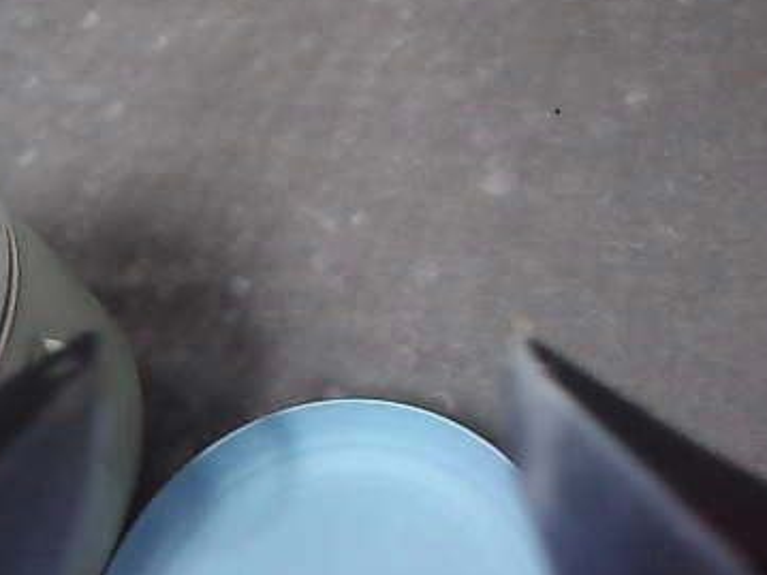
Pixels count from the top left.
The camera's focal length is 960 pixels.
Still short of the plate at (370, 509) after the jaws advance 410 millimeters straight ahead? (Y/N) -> N
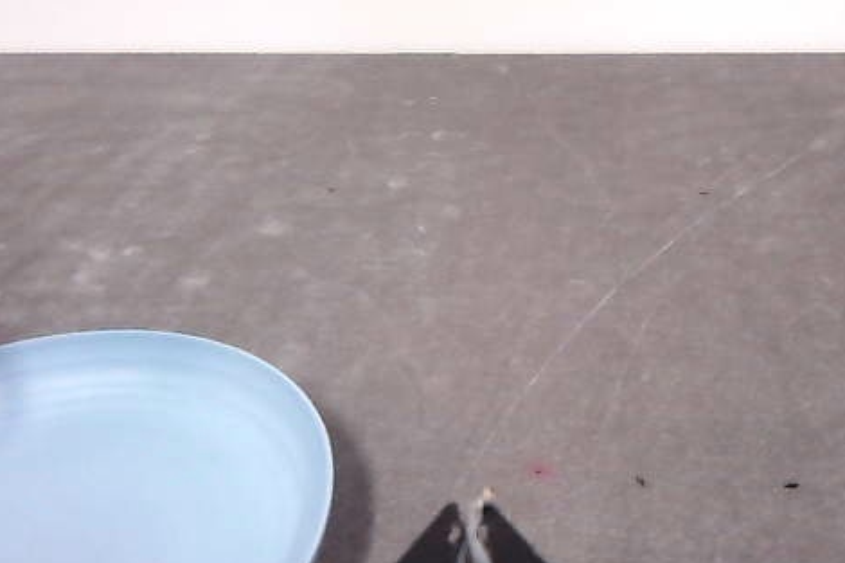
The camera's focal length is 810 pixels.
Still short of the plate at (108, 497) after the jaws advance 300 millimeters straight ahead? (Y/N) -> N
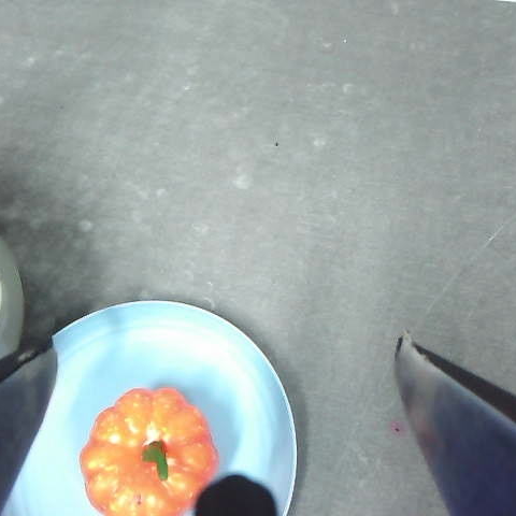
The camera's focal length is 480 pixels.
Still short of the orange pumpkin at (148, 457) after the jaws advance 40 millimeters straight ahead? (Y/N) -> Y
